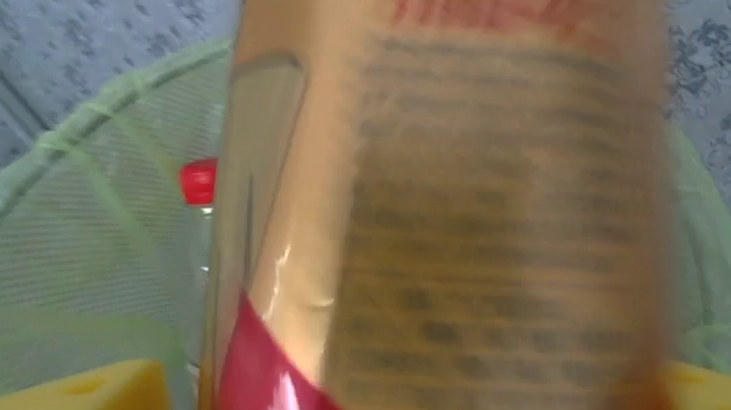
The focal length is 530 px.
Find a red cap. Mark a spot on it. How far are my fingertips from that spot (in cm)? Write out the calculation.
Where the fingertips would meet: pixel (380, 380), depth ~ 9.3 cm
Red cap: pixel (201, 172), depth ~ 26.0 cm
Ahead = object depth - fingertip depth = 26.0 - 9.3 = 16.7 cm
Right of the fingertips ~ -8.5 cm
Down from the fingertips ~ -3.9 cm
Distance = sqrt(ahead**2 + right**2 + down**2) = sqrt(16.7**2 + (-8.5)**2 + (-3.9)**2) = 19.1 cm
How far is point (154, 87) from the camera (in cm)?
24.8
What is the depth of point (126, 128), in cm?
24.6
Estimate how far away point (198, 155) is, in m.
0.275
